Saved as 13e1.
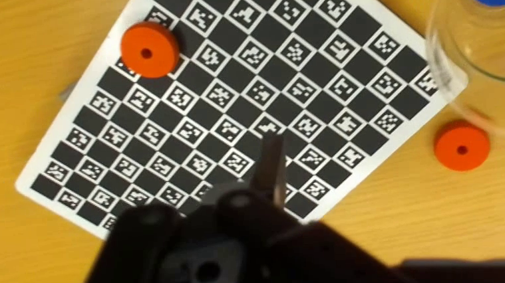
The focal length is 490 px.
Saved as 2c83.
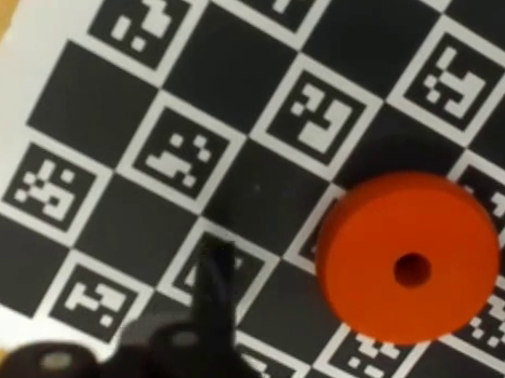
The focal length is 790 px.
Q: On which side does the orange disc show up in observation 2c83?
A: Right
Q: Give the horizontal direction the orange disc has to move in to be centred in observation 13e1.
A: Right
